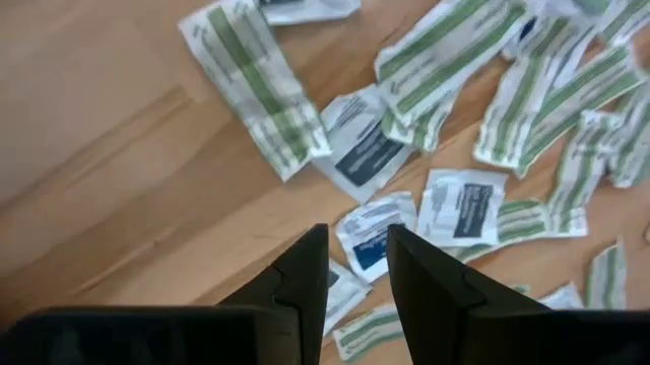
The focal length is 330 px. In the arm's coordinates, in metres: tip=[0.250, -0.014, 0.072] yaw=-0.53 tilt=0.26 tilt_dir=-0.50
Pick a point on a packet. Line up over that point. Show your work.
Packet: pixel (226, 31)
Where the gripper would land: (311, 176)
Offset right in the picture ≈ -0.036 m
Offset up in the picture ≈ 0.070 m
Picture right, in the arm's axes = (cos(yaw), sin(yaw)) = (cos(-0.53), sin(-0.53)) = (0.863, -0.506)
Picture up, in the arm's axes = (-sin(yaw), cos(yaw)) = (0.506, 0.863)
Move = offset right * picture right + offset up * picture up = -0.036 * (0.863, -0.506) + 0.070 * (0.506, 0.863) = (0.004, 0.079) m
New position = tip + move = (0.250, -0.014) + (0.004, 0.079) = (0.254, 0.065) m
Length of the move = sqrt(0.004^2 + 0.079^2) = 0.079 m
Lined up before moving (within 0.02 m)? 0.079 >= 0.02, so no
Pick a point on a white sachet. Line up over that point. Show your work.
White sachet: pixel (463, 194)
Where the gripper would land: (311, 176)
Offset right in the picture ≈ 0.093 m
Offset up in the picture ≈ -0.018 m
Picture right, in the arm's axes = (cos(yaw), sin(yaw)) = (cos(-0.53), sin(-0.53)) = (0.863, -0.506)
Picture up, in the arm's axes = (-sin(yaw), cos(yaw)) = (0.506, 0.863)
Move = offset right * picture right + offset up * picture up = 0.093 * (0.863, -0.506) + (-0.018) * (0.506, 0.863) = (0.071, -0.063) m
New position = tip + move = (0.250, -0.014) + (0.071, -0.063) = (0.321, -0.077) m
Length of the move = sqrt(0.071^2 + (-0.063)^2) = 0.095 m
Lined up before moving (within 0.02 m)? 0.095 >= 0.02, so no
